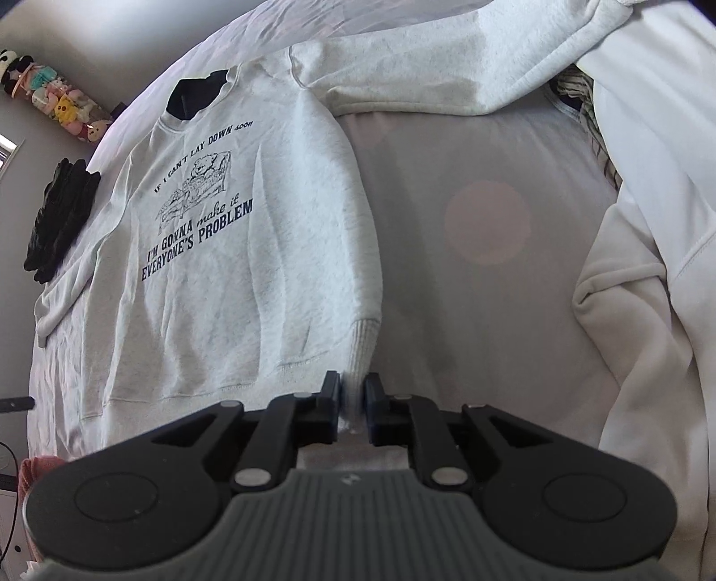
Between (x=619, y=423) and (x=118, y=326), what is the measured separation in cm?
54.1

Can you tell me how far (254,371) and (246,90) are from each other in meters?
0.464

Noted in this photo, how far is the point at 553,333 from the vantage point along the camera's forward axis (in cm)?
19.5

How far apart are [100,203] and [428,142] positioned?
2.604 ft

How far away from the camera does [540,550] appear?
34mm

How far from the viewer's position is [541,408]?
184 mm

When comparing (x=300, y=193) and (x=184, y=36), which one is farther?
(x=184, y=36)

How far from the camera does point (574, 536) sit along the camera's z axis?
0.113 ft

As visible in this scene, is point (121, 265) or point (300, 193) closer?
point (300, 193)

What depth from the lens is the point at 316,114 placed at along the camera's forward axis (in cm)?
31.3

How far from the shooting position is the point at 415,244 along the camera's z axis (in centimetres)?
25.7

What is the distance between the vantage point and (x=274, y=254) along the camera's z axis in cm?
30.7

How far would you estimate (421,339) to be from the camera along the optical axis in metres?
0.232

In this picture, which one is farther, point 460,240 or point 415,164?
point 415,164

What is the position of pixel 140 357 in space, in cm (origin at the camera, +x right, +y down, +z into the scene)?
(-25.6, 6.9, 34.2)

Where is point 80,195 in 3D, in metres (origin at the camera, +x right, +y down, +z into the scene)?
(-0.717, -0.277, 0.630)

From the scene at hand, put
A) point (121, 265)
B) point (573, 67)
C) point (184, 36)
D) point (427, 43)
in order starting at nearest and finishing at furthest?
point (573, 67) < point (427, 43) < point (121, 265) < point (184, 36)

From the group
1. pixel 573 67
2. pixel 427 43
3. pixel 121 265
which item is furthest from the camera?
pixel 121 265

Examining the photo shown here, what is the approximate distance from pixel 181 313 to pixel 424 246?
0.875 ft

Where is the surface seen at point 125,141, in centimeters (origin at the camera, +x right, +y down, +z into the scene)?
(-67.7, -47.4, 74.1)

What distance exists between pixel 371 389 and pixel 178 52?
7.497 ft

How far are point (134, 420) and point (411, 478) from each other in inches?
15.02

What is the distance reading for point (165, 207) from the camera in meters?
0.446
